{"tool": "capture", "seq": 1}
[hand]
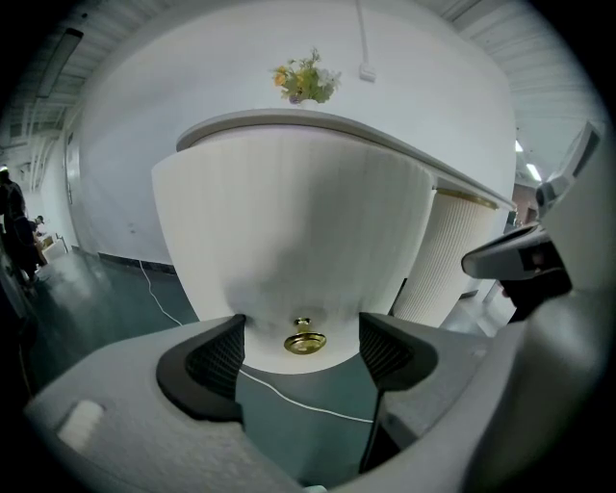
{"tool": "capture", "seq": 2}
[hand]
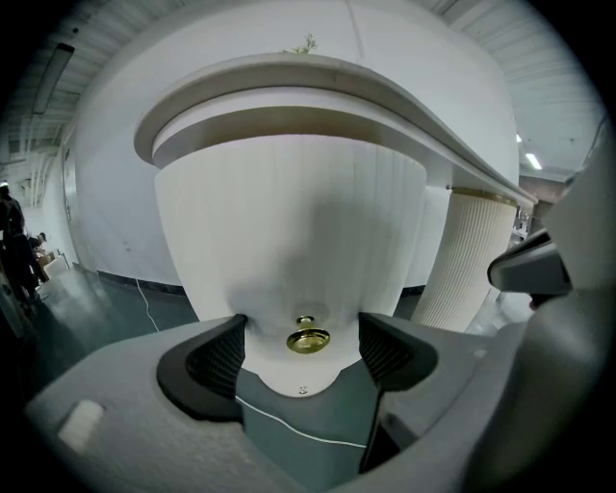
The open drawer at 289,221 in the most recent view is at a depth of 6 centimetres.
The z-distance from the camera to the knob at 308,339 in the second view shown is 8 centimetres.
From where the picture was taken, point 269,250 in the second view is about 7 centimetres away.
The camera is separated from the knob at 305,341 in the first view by 8 centimetres.
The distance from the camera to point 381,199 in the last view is 7 centimetres.
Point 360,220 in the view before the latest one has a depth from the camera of 7 centimetres.
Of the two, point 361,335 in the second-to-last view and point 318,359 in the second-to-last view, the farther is point 318,359 in the second-to-last view.
